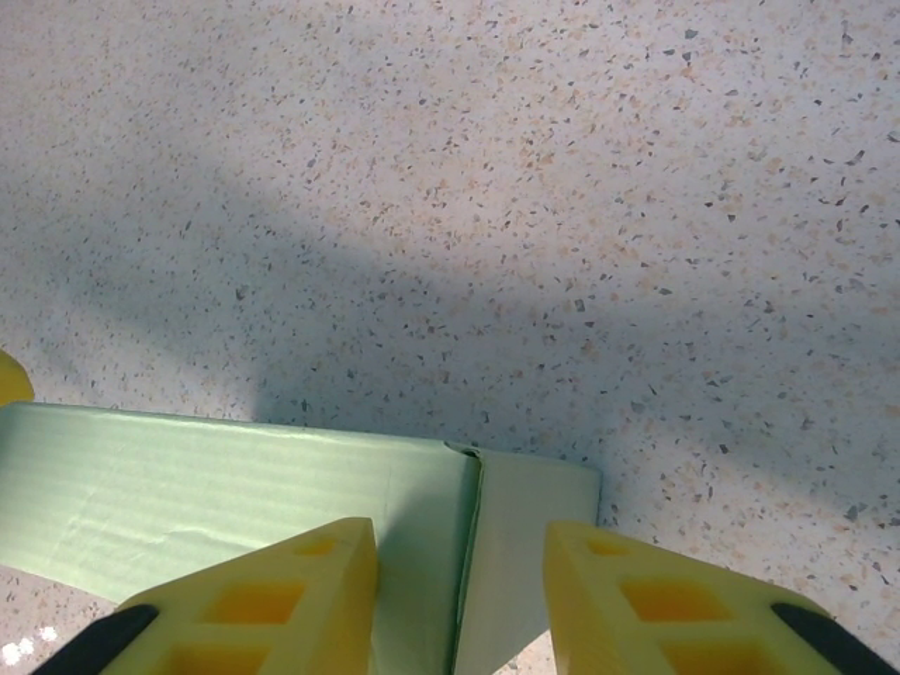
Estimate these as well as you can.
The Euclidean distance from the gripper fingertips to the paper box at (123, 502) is 86 millimeters.
